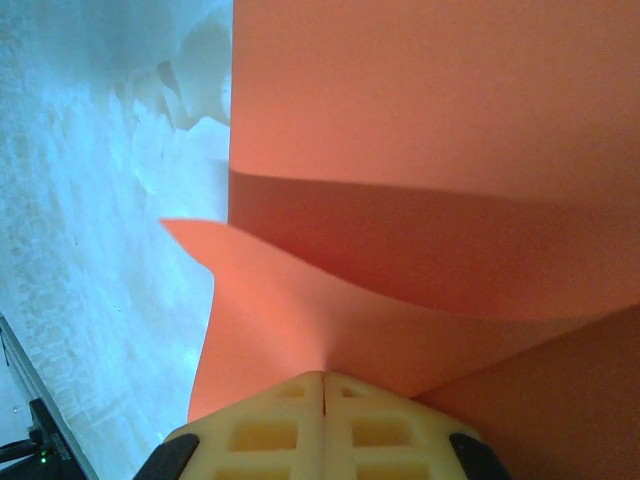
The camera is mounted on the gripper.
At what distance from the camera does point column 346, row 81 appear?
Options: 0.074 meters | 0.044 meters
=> 0.074 meters
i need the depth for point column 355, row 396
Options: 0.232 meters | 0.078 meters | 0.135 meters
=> 0.078 meters
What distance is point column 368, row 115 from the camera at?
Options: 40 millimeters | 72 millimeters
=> 72 millimeters
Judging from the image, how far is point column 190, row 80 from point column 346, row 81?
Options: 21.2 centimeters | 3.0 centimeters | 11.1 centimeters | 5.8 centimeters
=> 5.8 centimeters
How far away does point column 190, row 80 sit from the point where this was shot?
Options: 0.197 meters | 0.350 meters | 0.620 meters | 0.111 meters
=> 0.111 meters
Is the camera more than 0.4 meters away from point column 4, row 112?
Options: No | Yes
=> No
